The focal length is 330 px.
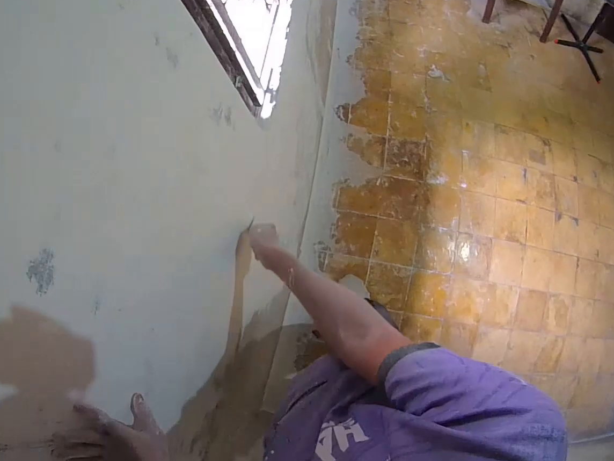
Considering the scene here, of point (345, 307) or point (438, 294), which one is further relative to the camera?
point (438, 294)

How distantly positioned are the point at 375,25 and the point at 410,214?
1.10 m

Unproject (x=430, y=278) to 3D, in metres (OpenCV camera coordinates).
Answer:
(0.570, 0.216, 1.425)

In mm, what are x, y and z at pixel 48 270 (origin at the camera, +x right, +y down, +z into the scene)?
(-213, 37, 213)

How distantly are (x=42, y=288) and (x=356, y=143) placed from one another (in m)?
1.50

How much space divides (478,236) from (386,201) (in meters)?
0.48

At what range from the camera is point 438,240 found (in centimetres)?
144.0

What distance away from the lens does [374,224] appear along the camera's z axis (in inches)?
58.86

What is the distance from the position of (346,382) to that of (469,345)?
122.1 centimetres

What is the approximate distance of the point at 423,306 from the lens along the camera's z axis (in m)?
1.42

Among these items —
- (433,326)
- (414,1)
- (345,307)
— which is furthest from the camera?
(414,1)

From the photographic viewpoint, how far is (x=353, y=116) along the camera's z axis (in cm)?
158.2

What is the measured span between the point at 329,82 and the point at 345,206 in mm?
662

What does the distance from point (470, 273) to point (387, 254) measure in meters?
0.42

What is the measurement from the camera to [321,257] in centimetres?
149.9

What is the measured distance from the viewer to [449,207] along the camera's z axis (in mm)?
1451

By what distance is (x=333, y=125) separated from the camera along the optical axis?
158.0 cm

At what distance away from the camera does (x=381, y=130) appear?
1.56m

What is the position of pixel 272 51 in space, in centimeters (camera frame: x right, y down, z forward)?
(-6.9, -46.4, 77.0)

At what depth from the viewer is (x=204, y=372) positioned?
2.056 feet

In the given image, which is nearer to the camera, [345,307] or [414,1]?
[345,307]

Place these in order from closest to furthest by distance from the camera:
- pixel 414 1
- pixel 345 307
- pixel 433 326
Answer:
1. pixel 345 307
2. pixel 433 326
3. pixel 414 1
